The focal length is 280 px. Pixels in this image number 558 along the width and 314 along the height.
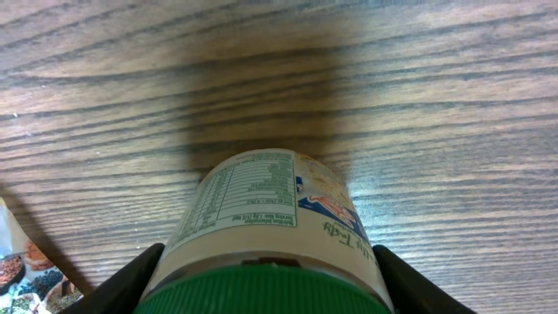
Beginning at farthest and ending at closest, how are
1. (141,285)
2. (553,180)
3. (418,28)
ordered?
(553,180)
(418,28)
(141,285)

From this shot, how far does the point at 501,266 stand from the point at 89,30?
19.9 centimetres

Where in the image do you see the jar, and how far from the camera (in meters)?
(271, 292), 0.054 meters

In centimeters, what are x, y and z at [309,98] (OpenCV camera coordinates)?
(1.2, -2.1, 10.3)

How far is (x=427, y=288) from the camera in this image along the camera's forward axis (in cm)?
6.8

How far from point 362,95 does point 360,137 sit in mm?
16

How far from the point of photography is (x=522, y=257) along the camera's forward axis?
12.9cm

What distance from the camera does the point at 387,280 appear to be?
0.271 feet

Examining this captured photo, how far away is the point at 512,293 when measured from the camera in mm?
139

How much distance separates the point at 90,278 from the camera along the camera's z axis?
5.81 inches

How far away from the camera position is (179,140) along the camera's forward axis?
0.370 ft

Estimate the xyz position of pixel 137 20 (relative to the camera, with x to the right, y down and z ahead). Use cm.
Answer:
(-4.7, -4.6, 9.5)

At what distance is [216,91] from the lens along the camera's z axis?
10.4cm

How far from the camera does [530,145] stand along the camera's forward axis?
0.350 feet

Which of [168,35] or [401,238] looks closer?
[168,35]

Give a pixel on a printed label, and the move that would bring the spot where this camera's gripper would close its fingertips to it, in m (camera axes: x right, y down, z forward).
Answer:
(271,214), offset (-0.001, -0.020, -0.023)

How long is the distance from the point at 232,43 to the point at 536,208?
14.1 cm

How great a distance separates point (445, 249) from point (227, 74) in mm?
123

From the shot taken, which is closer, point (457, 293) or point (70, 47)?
point (70, 47)
